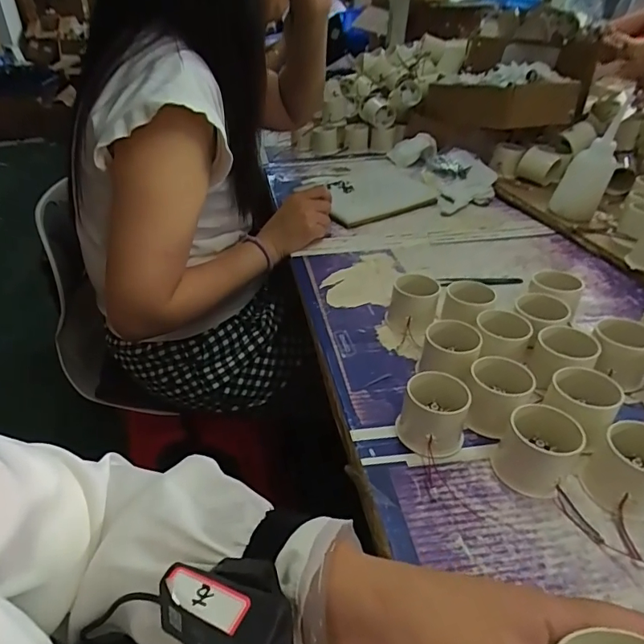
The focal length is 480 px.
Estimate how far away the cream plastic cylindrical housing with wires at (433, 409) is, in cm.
40.5
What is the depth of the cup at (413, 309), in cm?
53.7
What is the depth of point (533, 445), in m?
0.35
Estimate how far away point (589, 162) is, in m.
0.68
